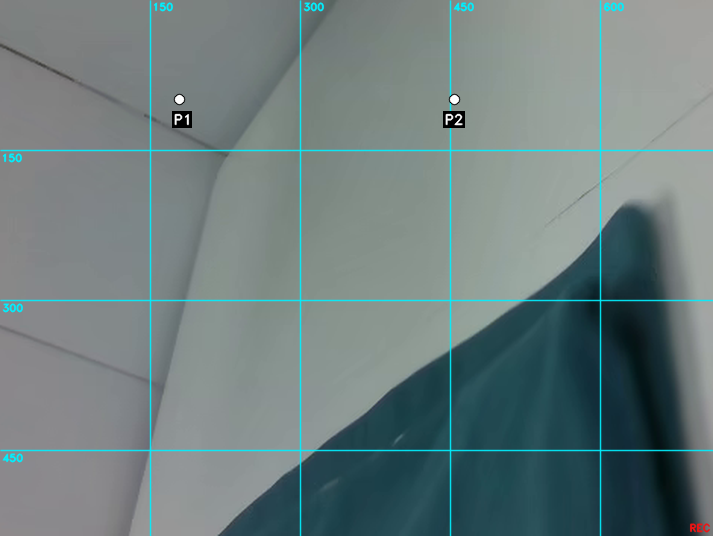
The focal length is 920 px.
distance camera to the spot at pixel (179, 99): 127.1 cm.
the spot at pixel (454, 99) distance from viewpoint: 67.4 cm.
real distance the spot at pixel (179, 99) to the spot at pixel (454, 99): 68.4 cm.
